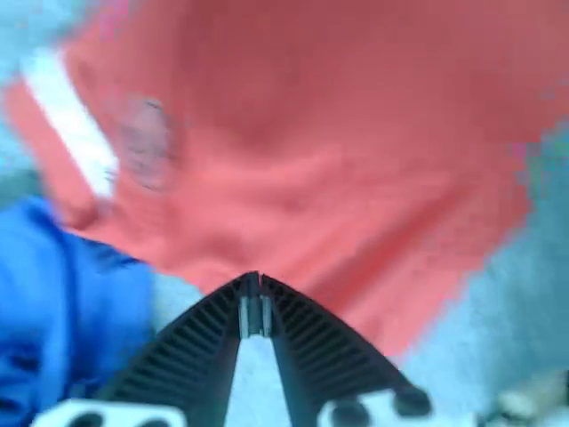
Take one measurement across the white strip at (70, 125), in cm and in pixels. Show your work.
Physical size ≈ 1.6 cm
Opposite edges: (57, 133), (90, 115)
Size in the image = sqrt((90 - 57)^2 + (133 - 115)^2) = 38 px
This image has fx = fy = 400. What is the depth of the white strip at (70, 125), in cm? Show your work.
Depth = focal length * physical size / size in the image = 400 * 1.6 / 38 = 16.8 cm
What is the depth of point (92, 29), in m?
0.153
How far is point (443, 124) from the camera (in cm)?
16.5
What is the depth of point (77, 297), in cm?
18.2
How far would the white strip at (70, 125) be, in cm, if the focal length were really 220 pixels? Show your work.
Depth = focal length * physical size / size in the image = 220 * 1.6 / 38 = 9.3 cm
